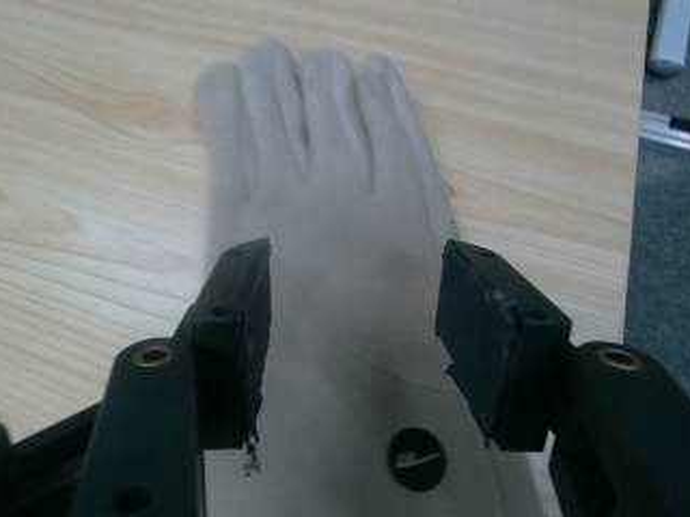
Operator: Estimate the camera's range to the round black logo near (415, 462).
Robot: 12.6 centimeters.
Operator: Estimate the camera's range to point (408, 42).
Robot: 22.4 centimeters.
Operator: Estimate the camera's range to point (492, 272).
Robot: 8.9 centimeters.
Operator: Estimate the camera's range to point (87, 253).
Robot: 16.0 centimeters.
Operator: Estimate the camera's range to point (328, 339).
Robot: 14.3 centimeters.
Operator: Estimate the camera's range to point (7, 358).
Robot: 14.0 centimeters.
